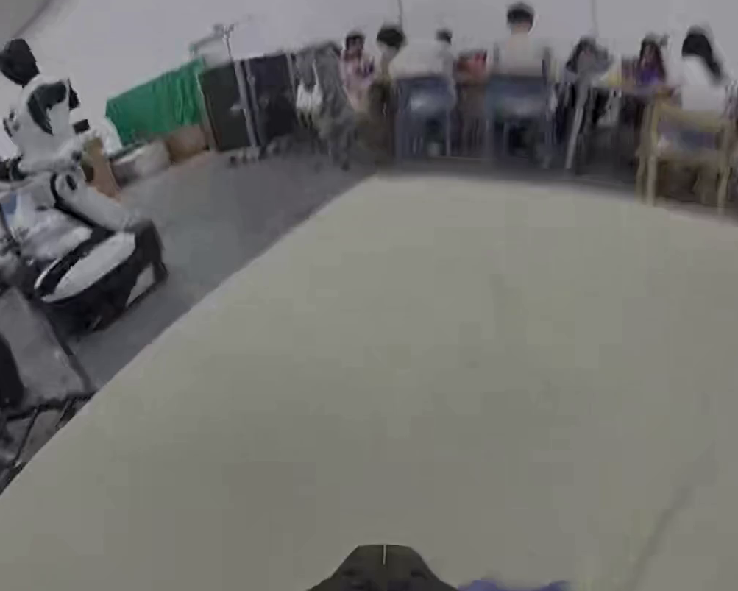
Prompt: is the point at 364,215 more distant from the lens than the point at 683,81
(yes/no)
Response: No.

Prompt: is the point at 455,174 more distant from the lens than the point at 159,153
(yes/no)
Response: No.

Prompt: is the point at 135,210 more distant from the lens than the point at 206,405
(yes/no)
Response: Yes.

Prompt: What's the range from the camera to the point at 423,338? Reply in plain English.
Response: Close to 0.63 m.

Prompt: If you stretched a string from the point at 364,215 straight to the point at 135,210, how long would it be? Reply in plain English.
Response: About 4.08 m, straight-line.

